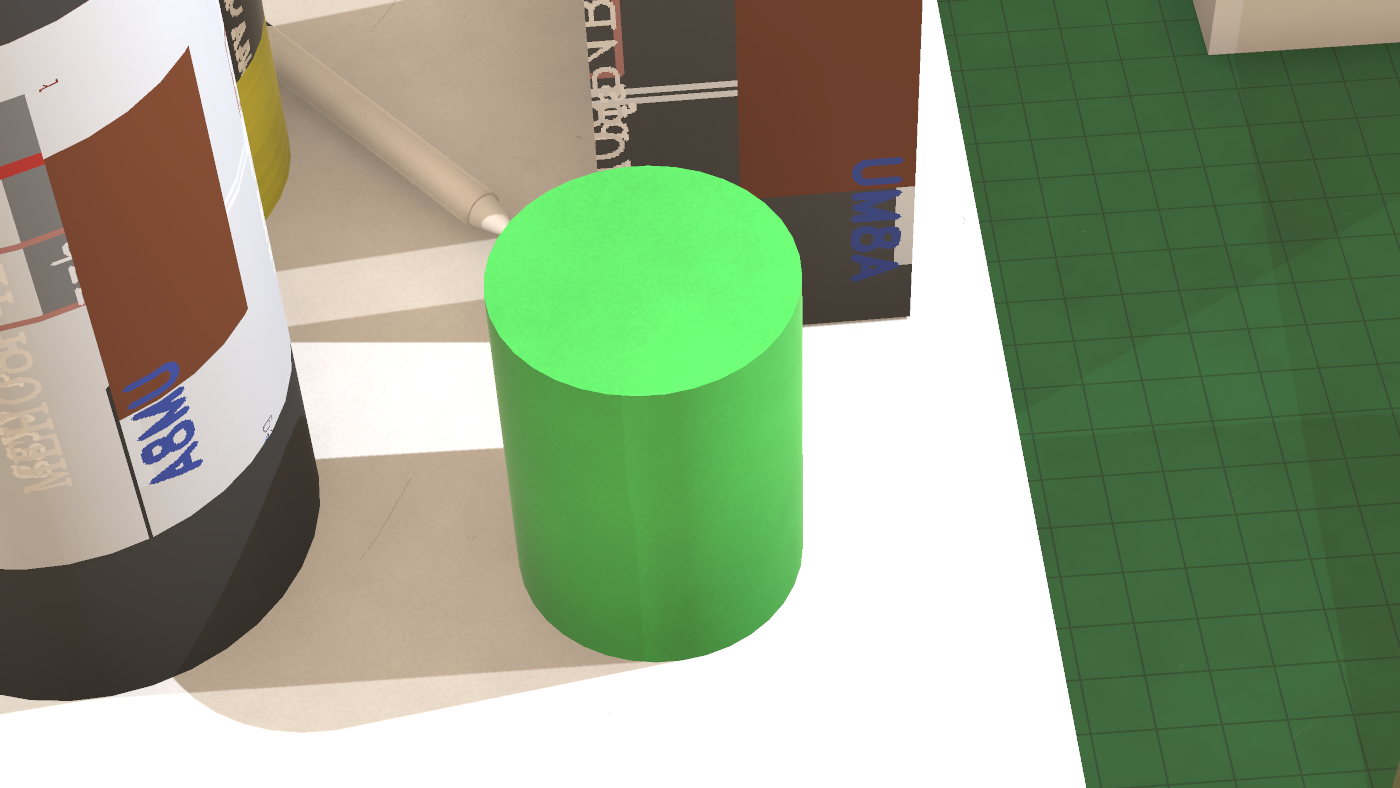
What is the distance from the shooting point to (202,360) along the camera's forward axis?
0.464 m

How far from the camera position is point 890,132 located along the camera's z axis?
1.719ft

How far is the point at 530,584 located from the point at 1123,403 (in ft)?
3.555

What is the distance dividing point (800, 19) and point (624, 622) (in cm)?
11.5

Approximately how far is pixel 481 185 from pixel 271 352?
105 millimetres

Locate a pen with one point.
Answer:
(386, 136)

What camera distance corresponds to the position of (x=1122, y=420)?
1554mm

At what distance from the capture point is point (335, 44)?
2.055 ft

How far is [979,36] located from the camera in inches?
69.85

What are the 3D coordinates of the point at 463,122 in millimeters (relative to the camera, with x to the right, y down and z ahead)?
(-53, -61, 608)

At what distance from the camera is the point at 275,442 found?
49.9 cm

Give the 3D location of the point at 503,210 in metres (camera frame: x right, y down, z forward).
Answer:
(-0.042, -0.039, 0.580)

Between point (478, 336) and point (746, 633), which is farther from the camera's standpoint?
point (478, 336)

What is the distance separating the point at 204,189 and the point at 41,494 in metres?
0.061

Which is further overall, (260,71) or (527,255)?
(260,71)

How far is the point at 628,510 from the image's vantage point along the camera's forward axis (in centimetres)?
47.5

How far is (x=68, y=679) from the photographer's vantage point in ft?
1.646
